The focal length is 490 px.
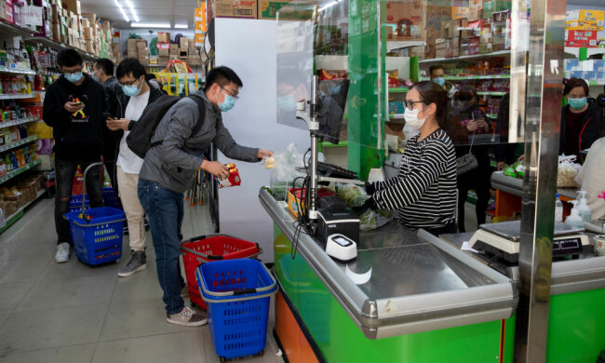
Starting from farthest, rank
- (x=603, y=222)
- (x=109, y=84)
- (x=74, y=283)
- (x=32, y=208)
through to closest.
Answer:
(x=32, y=208)
(x=109, y=84)
(x=74, y=283)
(x=603, y=222)

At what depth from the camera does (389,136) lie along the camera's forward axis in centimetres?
203

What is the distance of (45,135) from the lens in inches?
297

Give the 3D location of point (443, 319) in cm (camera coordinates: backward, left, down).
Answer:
(-155, -45, 44)

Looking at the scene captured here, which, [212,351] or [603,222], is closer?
[603,222]

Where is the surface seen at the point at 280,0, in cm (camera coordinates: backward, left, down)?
(-450, 20, -167)

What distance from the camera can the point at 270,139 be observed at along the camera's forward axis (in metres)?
4.47

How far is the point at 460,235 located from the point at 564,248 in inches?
19.0

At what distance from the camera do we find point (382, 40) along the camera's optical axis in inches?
71.1

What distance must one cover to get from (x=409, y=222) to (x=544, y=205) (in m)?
1.07

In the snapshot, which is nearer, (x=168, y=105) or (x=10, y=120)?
(x=168, y=105)

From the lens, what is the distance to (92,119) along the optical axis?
471 centimetres

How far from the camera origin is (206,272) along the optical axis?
3.16 m

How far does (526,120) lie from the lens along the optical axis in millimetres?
1648

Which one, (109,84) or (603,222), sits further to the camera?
(109,84)

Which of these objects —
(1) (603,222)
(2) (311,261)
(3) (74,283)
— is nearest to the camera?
(2) (311,261)

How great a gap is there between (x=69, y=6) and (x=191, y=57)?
425cm

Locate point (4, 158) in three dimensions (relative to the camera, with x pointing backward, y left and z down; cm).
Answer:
(-625, 383, -29)

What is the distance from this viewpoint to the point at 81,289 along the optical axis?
13.2ft

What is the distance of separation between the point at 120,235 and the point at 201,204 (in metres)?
2.56

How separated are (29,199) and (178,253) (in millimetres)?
4469

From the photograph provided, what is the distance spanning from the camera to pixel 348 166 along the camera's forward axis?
4.96 m

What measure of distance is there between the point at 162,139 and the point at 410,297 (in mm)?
2019
